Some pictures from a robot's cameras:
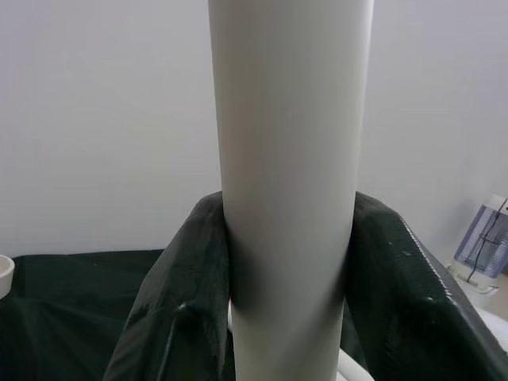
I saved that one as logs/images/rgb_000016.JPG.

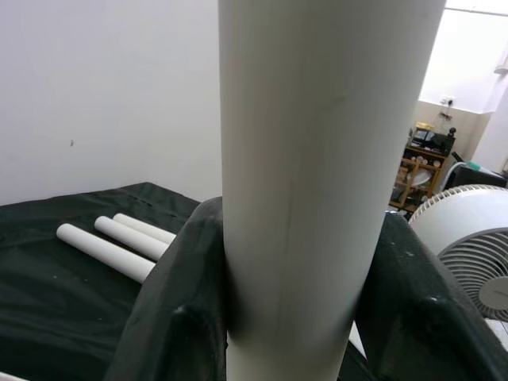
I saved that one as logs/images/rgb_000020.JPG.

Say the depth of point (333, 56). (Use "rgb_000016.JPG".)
2.4 inches

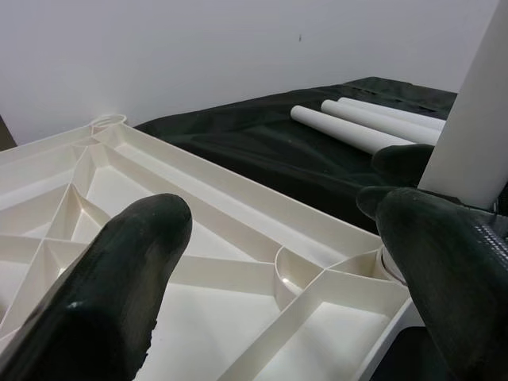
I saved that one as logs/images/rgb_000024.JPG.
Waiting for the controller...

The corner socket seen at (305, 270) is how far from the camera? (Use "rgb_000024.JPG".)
8.9 inches

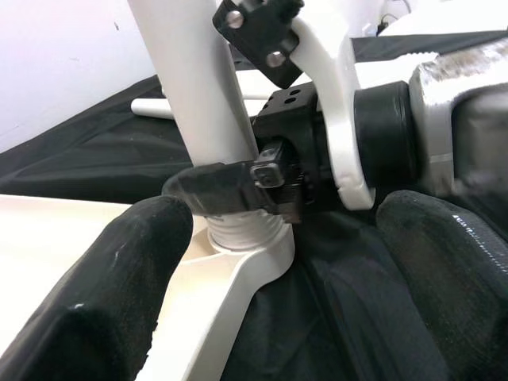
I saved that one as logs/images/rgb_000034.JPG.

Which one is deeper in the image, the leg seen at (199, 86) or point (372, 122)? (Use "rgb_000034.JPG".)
the leg seen at (199, 86)

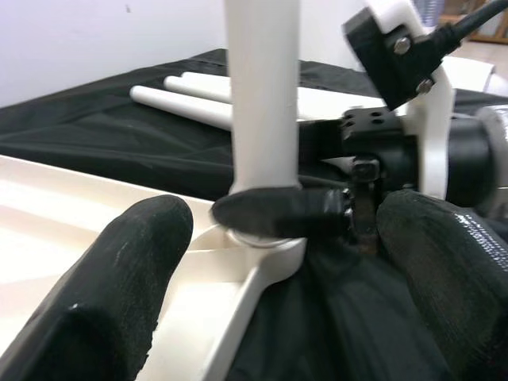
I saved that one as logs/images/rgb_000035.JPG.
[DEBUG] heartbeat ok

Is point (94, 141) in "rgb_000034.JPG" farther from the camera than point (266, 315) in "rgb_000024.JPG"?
yes

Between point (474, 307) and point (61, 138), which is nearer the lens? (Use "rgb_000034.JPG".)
point (474, 307)

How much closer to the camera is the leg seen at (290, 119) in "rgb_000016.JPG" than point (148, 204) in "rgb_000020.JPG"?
26.2 inches

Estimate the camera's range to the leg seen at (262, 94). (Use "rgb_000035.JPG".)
5.5 inches

